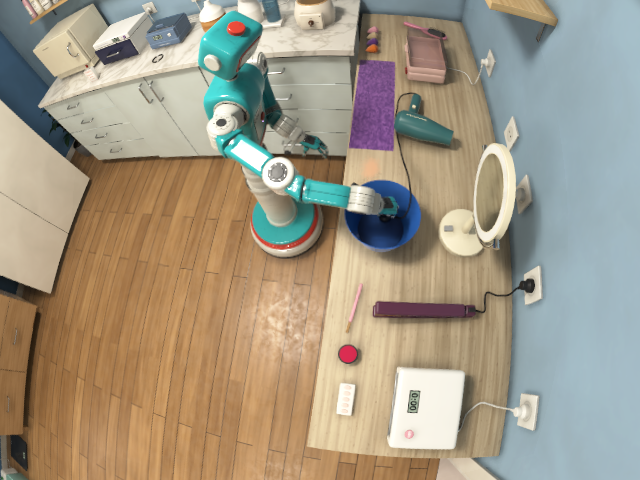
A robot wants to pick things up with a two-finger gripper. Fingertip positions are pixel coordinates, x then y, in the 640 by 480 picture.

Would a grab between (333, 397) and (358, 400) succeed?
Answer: Yes

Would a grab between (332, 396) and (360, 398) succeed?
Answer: Yes

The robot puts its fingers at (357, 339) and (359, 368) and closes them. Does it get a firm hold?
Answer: No

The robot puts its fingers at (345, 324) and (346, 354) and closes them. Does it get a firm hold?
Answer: No

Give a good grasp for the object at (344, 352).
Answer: [[335, 354], [361, 354]]

